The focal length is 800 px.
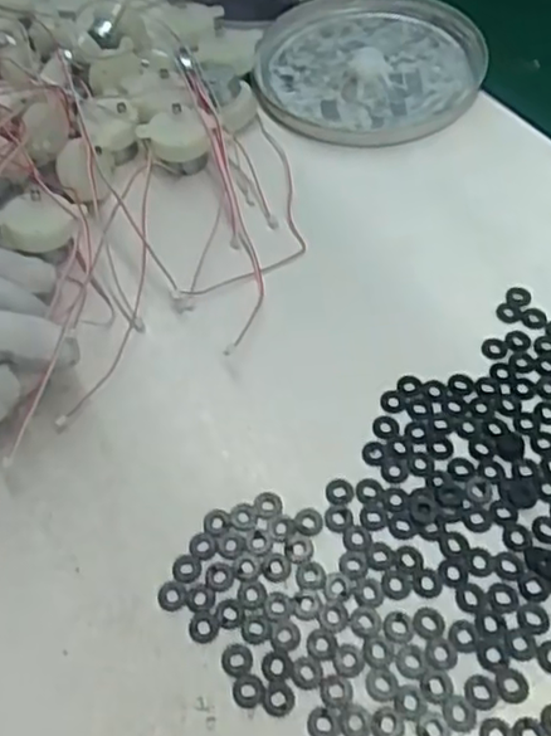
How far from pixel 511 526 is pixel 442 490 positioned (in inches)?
1.07

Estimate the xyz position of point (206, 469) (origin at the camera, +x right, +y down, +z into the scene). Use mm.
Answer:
(-28, 40, 320)

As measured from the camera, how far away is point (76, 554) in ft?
0.99

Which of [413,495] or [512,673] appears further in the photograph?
[413,495]

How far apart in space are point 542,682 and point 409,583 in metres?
0.05

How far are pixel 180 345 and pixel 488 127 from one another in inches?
7.96

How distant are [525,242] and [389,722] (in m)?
0.21

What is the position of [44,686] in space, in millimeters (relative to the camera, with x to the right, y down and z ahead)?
(-79, 107, 276)

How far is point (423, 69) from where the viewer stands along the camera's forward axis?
1.465 ft

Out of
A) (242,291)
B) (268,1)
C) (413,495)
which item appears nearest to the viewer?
(413,495)

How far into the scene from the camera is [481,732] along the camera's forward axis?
10.47 inches

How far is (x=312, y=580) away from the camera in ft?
0.96

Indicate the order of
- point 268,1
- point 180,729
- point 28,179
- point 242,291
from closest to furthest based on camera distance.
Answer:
point 180,729 → point 242,291 → point 28,179 → point 268,1

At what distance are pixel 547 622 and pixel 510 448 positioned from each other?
0.213ft

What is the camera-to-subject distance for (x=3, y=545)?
0.995ft

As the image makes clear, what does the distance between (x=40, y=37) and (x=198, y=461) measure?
10.57 inches

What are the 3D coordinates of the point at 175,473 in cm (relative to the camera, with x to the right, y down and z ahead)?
(-4.0, 4.2, 32.0)

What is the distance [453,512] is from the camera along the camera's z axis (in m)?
0.31

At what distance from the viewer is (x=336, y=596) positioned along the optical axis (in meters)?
0.29

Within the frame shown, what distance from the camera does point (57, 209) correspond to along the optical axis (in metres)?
0.36

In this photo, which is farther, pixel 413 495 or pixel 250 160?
pixel 250 160

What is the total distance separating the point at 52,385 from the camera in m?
0.34

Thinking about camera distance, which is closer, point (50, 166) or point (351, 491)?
point (351, 491)
